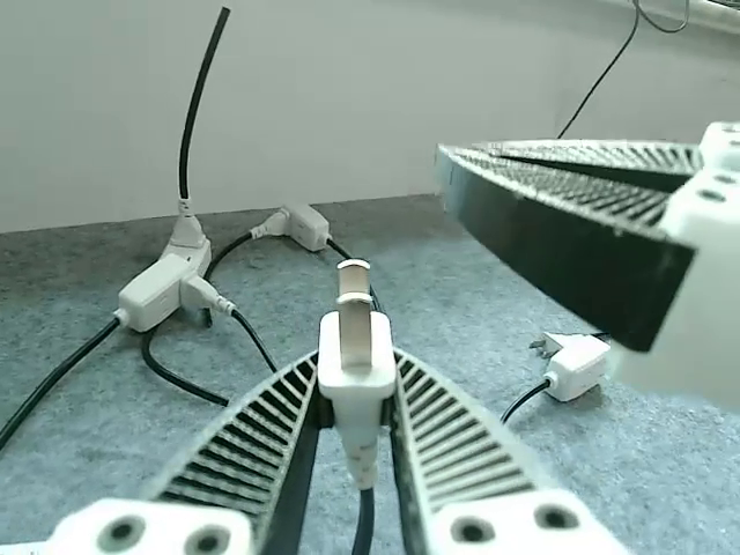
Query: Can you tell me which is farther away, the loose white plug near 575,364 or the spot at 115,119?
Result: spot at 115,119
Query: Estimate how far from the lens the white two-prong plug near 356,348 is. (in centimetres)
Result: 11.2
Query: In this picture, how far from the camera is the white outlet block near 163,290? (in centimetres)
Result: 31.6
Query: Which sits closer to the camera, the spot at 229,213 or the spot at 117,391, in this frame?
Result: spot at 117,391
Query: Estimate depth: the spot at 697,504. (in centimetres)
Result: 28.0
